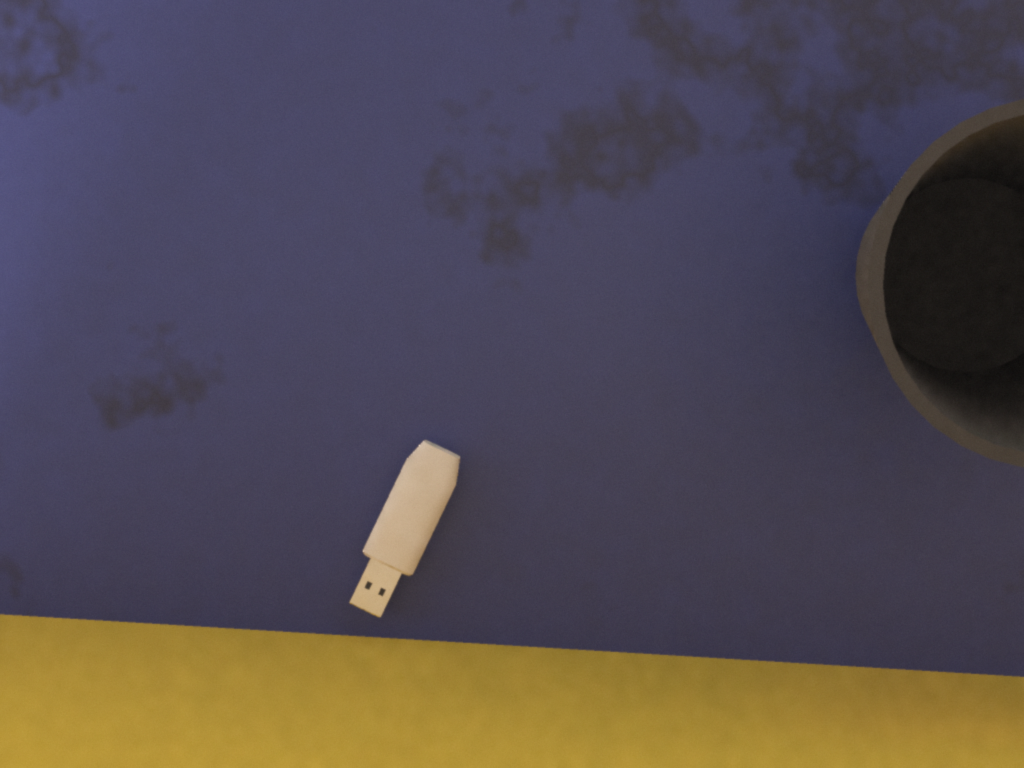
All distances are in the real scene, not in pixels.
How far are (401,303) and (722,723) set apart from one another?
0.14 m

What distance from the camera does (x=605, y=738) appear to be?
0.56 metres

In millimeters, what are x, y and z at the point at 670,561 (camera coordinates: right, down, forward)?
(38, 42, 678)

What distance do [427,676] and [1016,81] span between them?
19.8cm

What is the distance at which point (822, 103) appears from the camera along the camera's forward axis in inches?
26.47

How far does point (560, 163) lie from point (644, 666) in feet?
0.39

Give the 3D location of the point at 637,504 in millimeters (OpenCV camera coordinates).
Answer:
(30, 29, 677)

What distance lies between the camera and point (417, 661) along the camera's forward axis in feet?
2.12

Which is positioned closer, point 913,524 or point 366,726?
point 366,726

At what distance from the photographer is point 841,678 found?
65.9cm

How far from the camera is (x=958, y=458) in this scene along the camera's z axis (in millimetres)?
677

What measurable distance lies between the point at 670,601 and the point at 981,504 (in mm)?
77

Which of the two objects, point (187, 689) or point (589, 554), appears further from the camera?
point (589, 554)

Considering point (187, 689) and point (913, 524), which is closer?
point (187, 689)

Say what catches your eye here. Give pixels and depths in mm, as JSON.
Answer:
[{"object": "plug", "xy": [406, 523], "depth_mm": 665}]

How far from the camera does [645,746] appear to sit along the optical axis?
0.56 m

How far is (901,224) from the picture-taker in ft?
2.20

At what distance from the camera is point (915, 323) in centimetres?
67.1
